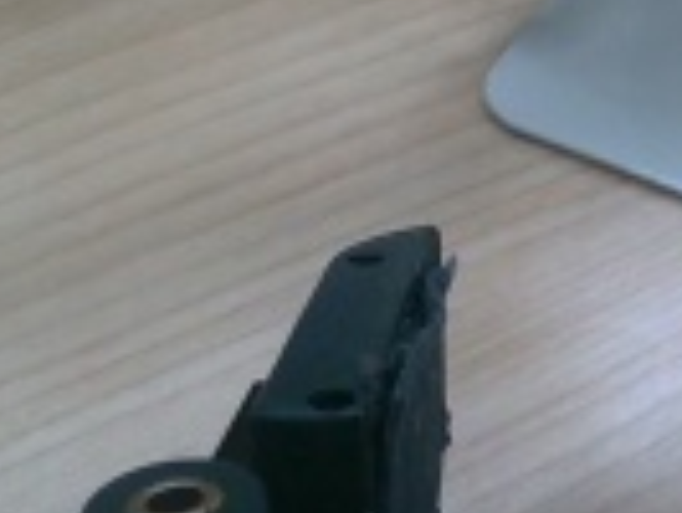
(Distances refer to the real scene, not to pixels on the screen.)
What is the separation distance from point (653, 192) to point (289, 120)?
5.8 centimetres

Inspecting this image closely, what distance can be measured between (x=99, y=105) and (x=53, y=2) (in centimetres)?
2.7

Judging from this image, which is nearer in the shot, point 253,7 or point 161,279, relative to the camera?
point 161,279

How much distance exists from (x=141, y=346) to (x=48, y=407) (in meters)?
0.013

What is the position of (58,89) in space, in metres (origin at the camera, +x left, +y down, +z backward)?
(0.043, -0.026, -0.183)

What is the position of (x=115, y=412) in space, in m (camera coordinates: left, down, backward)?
(0.027, 0.019, -0.145)

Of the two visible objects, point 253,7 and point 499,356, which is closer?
point 499,356

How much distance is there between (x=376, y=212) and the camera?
0.165 metres

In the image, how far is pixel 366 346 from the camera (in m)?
0.080

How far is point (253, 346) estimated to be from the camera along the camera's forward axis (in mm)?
150

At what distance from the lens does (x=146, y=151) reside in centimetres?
17.4

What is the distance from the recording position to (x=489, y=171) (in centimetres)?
16.9

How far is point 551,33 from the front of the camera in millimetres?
189

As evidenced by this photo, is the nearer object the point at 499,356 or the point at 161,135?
the point at 499,356

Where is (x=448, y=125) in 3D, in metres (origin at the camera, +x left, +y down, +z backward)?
(-0.017, -0.021, -0.176)

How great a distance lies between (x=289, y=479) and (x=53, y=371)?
0.082m

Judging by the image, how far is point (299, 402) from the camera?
0.075 meters

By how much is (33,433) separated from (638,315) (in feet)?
0.260

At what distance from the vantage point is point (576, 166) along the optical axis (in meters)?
0.169

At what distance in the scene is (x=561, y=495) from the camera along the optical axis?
0.438ft

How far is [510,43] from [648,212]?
0.043 m
